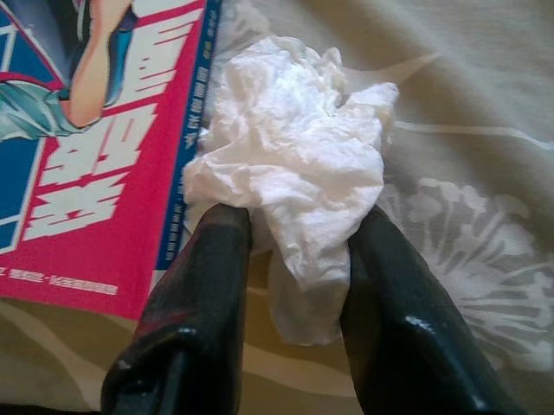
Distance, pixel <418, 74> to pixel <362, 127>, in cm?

3 cm.

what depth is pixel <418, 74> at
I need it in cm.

10 cm.

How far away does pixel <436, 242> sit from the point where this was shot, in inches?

4 in.

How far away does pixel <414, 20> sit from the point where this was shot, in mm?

104 mm.

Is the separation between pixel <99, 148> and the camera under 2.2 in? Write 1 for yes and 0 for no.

0

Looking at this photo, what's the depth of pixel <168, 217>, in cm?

10 cm.

